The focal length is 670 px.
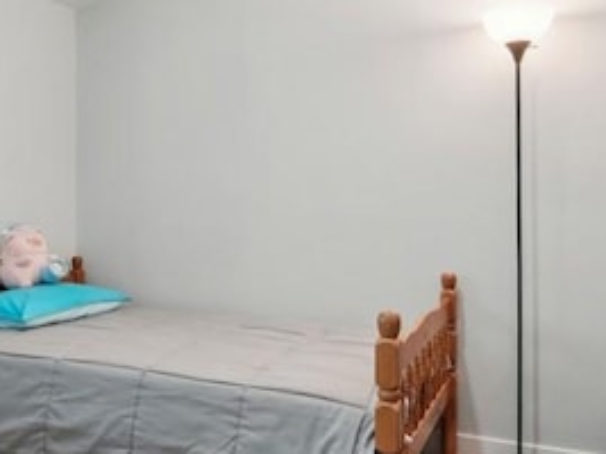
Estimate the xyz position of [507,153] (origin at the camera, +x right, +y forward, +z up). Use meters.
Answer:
(0.79, 2.69, 0.29)

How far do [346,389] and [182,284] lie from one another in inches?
56.9

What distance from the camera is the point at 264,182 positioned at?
3.04 metres

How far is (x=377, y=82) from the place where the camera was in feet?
9.36

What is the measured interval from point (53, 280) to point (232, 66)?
128cm

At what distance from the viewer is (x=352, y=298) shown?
2.93 meters

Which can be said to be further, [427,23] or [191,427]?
[427,23]

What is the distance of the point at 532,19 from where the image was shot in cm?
244

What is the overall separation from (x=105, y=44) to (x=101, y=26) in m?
0.10

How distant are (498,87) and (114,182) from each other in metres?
1.86

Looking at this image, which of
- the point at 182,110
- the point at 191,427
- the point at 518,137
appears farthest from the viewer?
the point at 182,110

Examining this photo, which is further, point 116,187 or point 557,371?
point 116,187

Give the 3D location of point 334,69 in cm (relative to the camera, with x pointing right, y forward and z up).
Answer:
(13, 291, 69)

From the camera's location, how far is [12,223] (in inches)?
119

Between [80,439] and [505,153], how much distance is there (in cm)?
187

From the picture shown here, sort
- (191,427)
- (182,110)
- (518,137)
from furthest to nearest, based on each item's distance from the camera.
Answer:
(182,110), (518,137), (191,427)

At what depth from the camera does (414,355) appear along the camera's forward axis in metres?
2.05

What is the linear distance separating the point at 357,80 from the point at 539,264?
1040mm

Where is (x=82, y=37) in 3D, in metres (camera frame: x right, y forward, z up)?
(-1.15, 3.38, 0.99)

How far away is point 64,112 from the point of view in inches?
131

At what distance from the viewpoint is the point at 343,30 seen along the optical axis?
114 inches

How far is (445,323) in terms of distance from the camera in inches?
105

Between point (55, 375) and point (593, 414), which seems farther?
point (593, 414)
